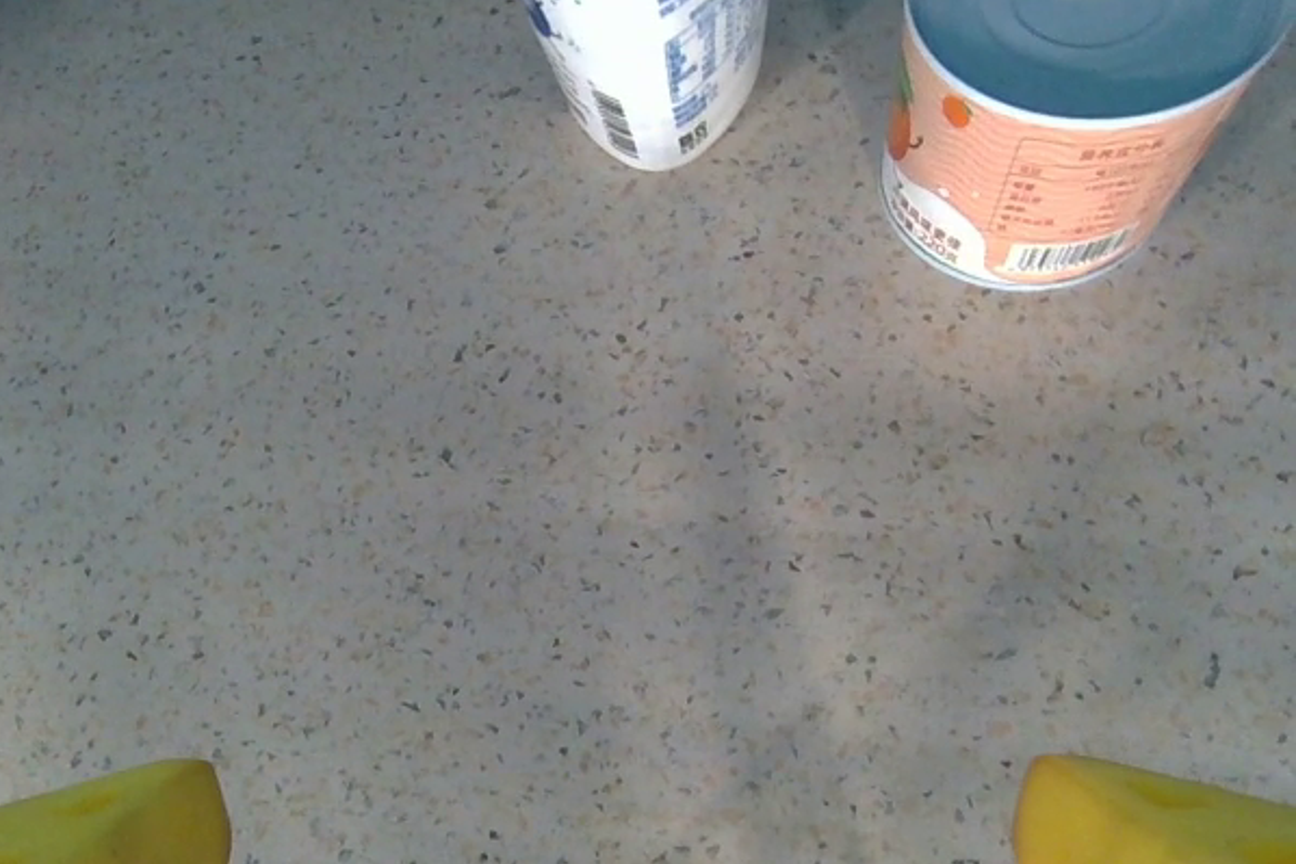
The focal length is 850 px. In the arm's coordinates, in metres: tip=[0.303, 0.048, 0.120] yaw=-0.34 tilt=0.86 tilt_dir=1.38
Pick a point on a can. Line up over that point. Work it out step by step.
Can: pixel (1067, 87)
Where the gripper would land: (700, 817)
Error right in the image ≈ 0.087 m
Error up in the image ≈ 0.136 m
Image right, in the arm's axes = (cos(yaw), sin(yaw)) = (cos(-0.34), sin(-0.34)) = (0.943, -0.333)
Image up, in the arm's axes = (-sin(yaw), cos(yaw)) = (0.333, 0.943)
Move = error right × image right + error up × image up = 0.087 × (0.943, -0.333) + 0.136 × (0.333, 0.943) = (0.127, 0.099) m
New position = tip + move = (0.303, 0.048) + (0.127, 0.099) = (0.430, 0.147) m
Length of the move = √(0.127² + 0.099²) = 0.161 m
Lined up before moving (within 0.02 m)? 0.161 ≥ 0.02, so no
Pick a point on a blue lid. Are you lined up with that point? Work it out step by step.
Blue lid: pixel (1052, 35)
Where the gripper would land: (700, 817)
Error right in the image ≈ 0.088 m
Error up in the image ≈ 0.151 m
Image right, in the arm's axes = (cos(yaw), sin(yaw)) = (cos(-0.34), sin(-0.34)) = (0.943, -0.333)
Image up, in the arm's axes = (-sin(yaw), cos(yaw)) = (0.333, 0.943)
Move = error right × image right + error up × image up = 0.088 × (0.943, -0.333) + 0.151 × (0.333, 0.943) = (0.133, 0.113) m
New position = tip + move = (0.303, 0.048) + (0.133, 0.113) = (0.436, 0.161) m
Length of the move = √(0.133² + 0.113²) = 0.175 m
Lined up (within 0.02 m)? 0.175 ≥ 0.02, so no
